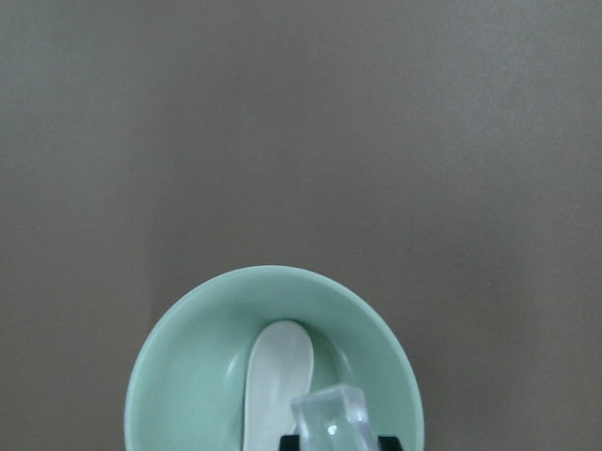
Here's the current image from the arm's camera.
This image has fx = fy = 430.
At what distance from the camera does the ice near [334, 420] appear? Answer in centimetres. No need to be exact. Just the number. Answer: 16
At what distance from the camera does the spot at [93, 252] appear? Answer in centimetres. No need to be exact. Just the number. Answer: 28
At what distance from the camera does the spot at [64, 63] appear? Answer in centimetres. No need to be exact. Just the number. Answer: 32
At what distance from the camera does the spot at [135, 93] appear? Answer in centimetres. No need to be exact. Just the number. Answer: 30
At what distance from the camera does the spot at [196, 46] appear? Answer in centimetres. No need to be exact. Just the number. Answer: 30
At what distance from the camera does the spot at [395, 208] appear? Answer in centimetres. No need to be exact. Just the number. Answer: 25
